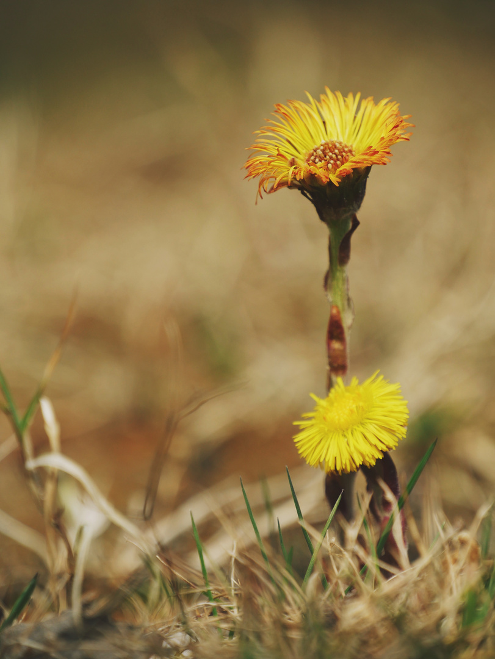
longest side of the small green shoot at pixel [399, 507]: 0.027 m.
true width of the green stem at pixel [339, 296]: 0.003 m.
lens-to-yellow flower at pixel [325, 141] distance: 0.096 m.
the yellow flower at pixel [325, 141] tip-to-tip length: 0.027 m.
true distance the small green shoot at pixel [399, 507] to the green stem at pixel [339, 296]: 0.033 m.
